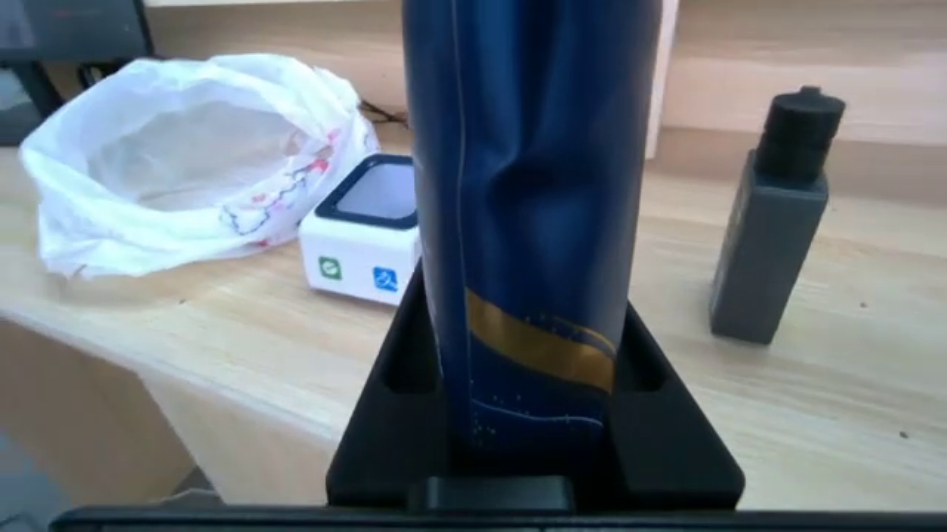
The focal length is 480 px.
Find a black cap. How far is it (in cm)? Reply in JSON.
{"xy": [804, 118], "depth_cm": 22.1}
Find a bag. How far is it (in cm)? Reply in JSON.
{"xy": [188, 157], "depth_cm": 57.0}
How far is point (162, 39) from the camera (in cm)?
85.9
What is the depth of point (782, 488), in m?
0.231
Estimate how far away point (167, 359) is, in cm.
33.4
